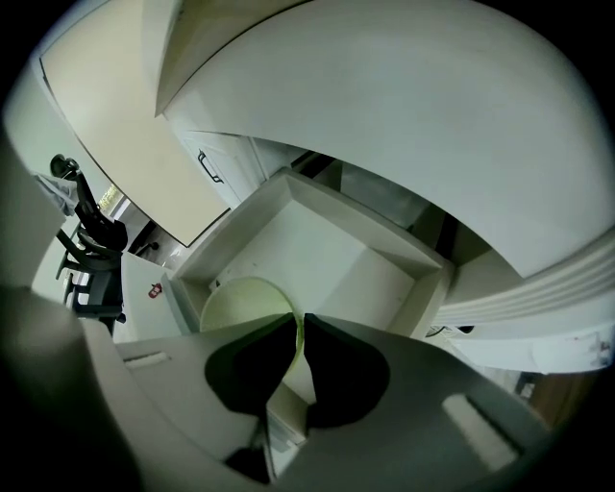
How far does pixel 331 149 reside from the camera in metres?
0.091

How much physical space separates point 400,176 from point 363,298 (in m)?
0.145

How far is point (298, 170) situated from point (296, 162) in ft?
0.055

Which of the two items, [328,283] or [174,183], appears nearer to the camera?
[328,283]

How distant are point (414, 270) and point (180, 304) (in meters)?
0.296

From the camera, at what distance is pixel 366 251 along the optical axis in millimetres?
189

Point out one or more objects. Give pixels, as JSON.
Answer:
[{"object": "pale green round bowl", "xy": [242, 305]}]

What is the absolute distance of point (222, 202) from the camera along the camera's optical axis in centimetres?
101.2

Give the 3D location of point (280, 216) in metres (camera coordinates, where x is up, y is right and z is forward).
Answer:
(0.046, -0.043, 0.241)

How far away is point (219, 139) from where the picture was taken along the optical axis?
0.654 ft

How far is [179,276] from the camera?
0.162m

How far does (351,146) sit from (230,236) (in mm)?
191

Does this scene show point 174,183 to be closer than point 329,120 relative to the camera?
No

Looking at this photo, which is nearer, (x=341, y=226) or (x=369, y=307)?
(x=369, y=307)

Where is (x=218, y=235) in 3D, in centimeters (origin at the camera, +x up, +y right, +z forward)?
(1.1, -12.0, 18.4)

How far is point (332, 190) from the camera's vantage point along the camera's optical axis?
0.177m

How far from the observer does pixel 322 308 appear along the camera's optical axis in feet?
0.570

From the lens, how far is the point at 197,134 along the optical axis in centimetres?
25.2
